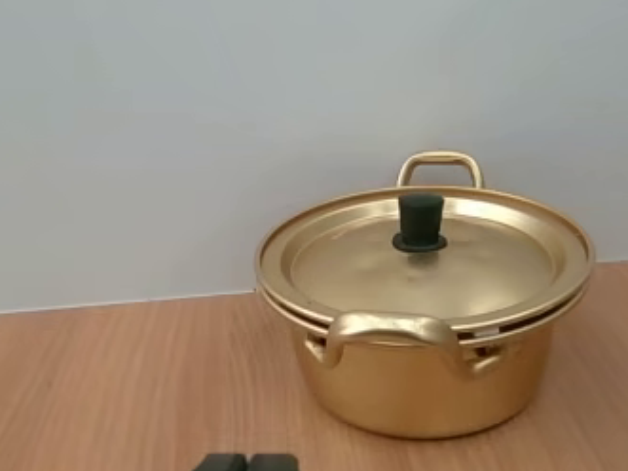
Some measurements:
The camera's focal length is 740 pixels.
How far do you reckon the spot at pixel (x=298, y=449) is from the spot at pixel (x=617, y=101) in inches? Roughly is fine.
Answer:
approximately 12 in
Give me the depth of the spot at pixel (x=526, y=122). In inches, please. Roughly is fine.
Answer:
approximately 19 in
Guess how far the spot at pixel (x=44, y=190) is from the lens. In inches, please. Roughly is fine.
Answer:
approximately 19 in
